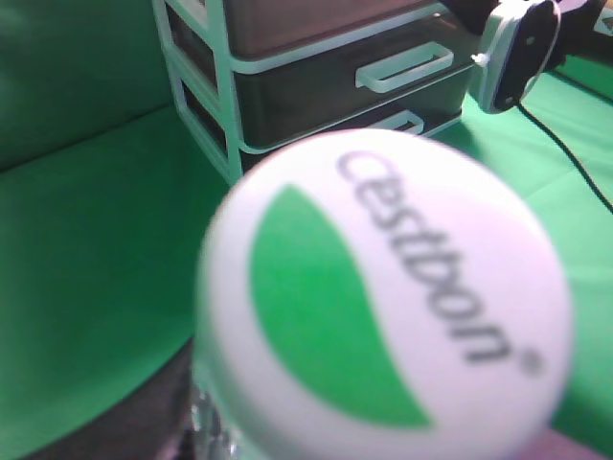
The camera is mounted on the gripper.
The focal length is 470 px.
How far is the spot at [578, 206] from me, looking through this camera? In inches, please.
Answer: 22.3in
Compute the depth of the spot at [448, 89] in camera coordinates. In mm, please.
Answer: 598mm
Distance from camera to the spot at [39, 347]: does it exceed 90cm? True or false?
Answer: false
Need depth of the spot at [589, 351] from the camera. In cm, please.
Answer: 44.9cm
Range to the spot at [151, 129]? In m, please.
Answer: 0.642m
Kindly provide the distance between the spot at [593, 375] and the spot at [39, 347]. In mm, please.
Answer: 511mm
